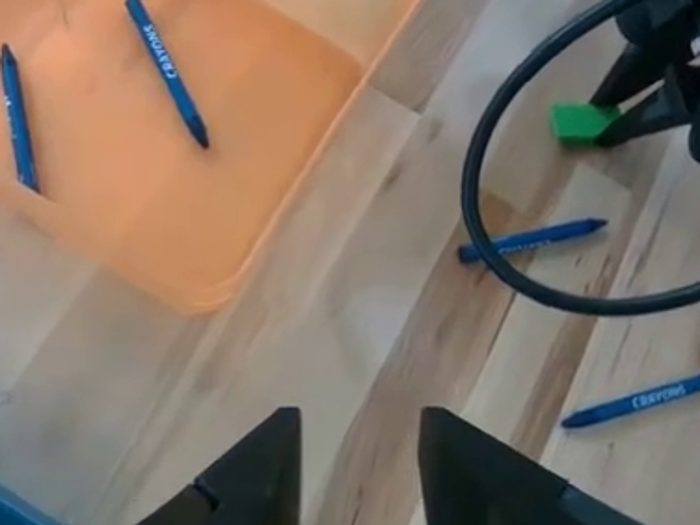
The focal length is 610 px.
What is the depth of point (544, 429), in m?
0.292
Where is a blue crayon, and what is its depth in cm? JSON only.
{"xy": [652, 399], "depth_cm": 30.0}
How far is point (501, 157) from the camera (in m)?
0.326
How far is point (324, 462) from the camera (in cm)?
27.0
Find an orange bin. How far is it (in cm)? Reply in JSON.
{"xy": [168, 207], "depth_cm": 28.5}
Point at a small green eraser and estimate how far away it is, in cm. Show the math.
Pixel: (581, 121)
Endpoints: (551, 123), (609, 123)
Apparent size = 609 - 551 = 58 px
Actual size ≈ 3.4 cm
Depth = focal length × actual size / apparent size = 610 × 3.4 / 58 = 35.8 cm
